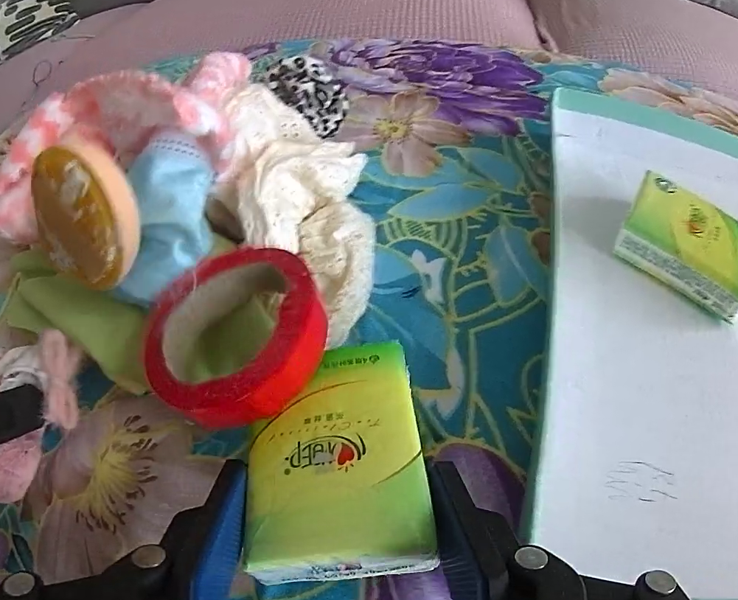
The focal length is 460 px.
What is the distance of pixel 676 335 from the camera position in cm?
15.4

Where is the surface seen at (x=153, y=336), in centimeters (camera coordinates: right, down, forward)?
(-6.5, 1.0, 12.5)

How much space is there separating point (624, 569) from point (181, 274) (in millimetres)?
172

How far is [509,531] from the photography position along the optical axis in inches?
3.25

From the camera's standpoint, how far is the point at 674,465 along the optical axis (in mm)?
125

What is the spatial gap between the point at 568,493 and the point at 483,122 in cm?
20.7

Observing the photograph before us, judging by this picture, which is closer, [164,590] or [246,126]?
[164,590]

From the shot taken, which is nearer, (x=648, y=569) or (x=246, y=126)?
(x=648, y=569)

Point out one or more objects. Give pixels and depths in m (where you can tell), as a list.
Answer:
- green tissue pack (341,458): 0.108 m
- cream lace cloth (304,200)
- white tray (695,421): 0.133 m

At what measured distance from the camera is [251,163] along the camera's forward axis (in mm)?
163

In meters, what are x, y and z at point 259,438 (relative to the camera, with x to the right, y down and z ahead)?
(-0.030, 0.038, 0.117)

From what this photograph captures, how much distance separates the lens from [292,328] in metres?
0.115

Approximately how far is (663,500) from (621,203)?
0.464 ft

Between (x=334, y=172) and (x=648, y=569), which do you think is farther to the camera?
(x=334, y=172)

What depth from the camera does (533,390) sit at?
151 mm

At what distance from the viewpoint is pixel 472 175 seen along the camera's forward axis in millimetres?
221

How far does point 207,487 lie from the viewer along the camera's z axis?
14.1cm

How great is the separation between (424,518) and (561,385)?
8.1 cm
